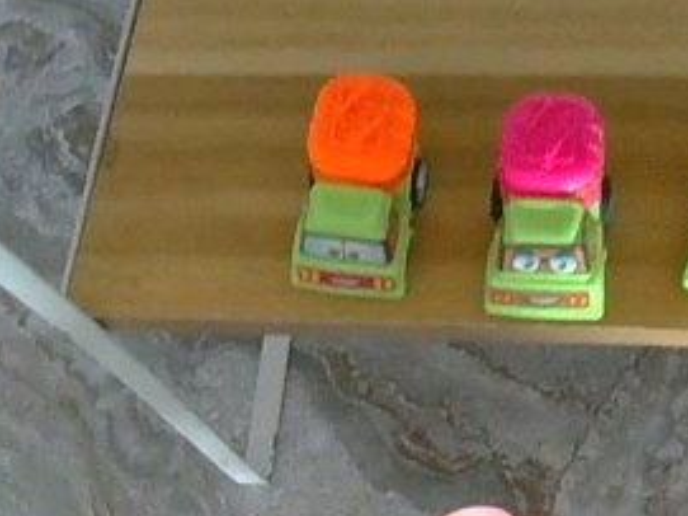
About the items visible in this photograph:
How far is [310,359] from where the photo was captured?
0.44 m

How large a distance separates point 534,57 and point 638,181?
51mm

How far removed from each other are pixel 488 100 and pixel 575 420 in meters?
0.17

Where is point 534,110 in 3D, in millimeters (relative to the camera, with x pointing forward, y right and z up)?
(242, 47, 36)

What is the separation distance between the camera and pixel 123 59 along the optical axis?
0.32 meters

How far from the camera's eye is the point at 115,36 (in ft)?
1.78

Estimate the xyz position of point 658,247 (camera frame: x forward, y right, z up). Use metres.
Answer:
(0.253, 0.083, 0.003)

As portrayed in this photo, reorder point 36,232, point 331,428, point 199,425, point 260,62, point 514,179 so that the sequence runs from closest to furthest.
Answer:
1. point 514,179
2. point 260,62
3. point 199,425
4. point 331,428
5. point 36,232

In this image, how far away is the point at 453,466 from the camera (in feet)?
1.32

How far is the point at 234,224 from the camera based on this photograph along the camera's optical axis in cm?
28.4

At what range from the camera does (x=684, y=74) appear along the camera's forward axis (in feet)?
0.90

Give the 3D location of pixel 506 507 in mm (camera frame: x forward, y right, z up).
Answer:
(391, 65, -101)

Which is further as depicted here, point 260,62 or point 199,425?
point 199,425

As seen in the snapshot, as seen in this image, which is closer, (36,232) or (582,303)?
(582,303)

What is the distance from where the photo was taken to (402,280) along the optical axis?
256 mm

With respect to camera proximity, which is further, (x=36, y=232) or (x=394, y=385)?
(x=36, y=232)

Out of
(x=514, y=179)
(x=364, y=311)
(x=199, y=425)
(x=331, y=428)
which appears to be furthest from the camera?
(x=331, y=428)

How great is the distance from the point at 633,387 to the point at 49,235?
282 mm

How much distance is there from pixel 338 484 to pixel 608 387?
119 millimetres

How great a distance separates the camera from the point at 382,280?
25.5 cm

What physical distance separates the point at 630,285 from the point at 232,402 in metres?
0.23

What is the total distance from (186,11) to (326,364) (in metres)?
0.17

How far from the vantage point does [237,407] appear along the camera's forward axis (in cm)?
43.7
